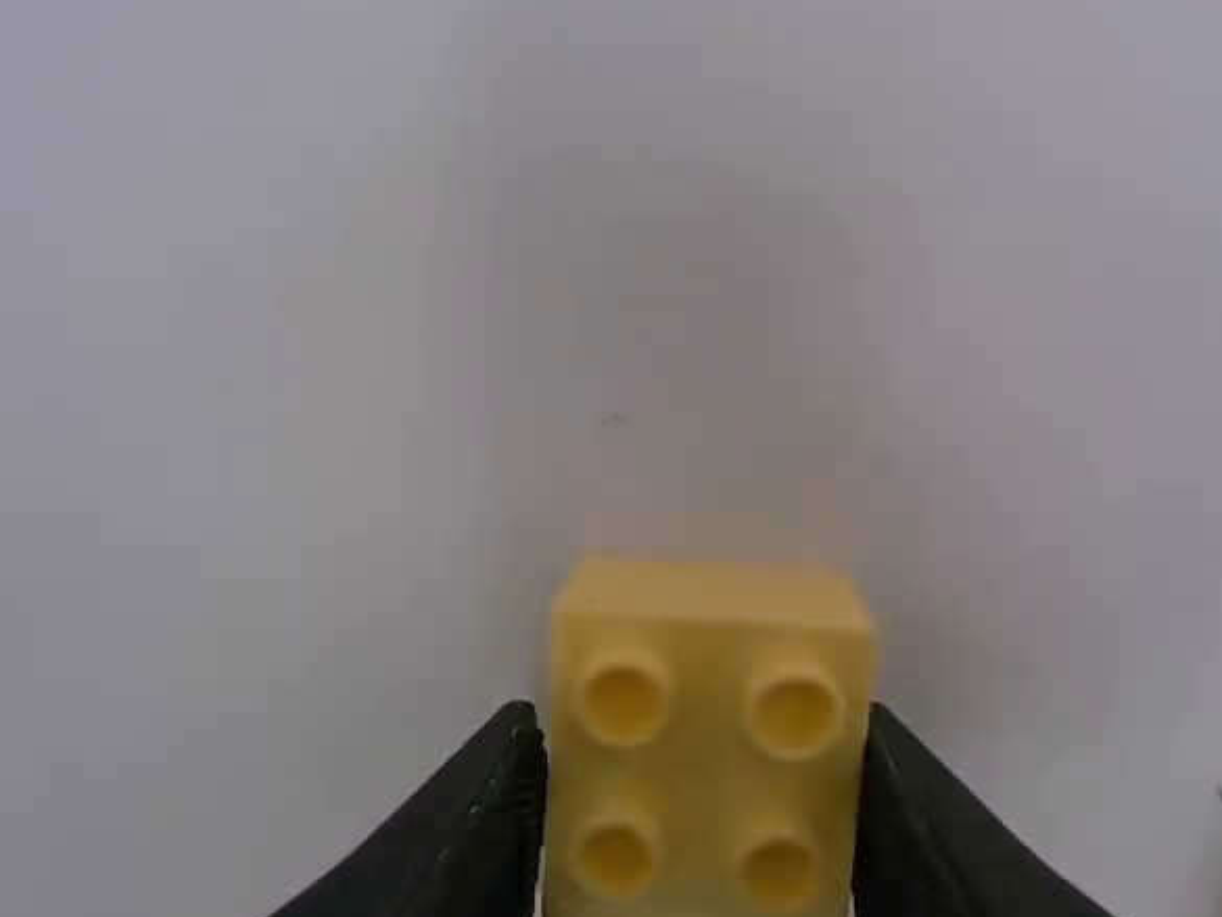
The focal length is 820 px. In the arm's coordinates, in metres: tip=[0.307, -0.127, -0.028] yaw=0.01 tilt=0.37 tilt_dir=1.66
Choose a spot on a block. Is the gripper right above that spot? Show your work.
Block: pixel (713, 686)
Going straight down, the gripper lands at: (690, 748)
Gap right in the image ≈ 0.002 m
Gap up in the image ≈ 0.013 m
Image right, in the arm's axes = (cos(yaw), sin(yaw)) = (cos(0.01), sin(0.01)) = (1.000, 0.010)
Image up, in the arm's axes = (-sin(yaw), cos(yaw)) = (-0.010, 1.000)
Move = gap right × image right + gap up × image up = 0.002 × (1.000, 0.010) + 0.013 × (-0.010, 1.000) = (0.002, 0.013) m
Goal = tip + move = (0.307, -0.127) + (0.002, 0.013) = (0.309, -0.114) m
Length of the move = √(0.002² + 0.013²) = 0.013 m
Lined up (within 0.02 m)? 0.013 < 0.02, so yes
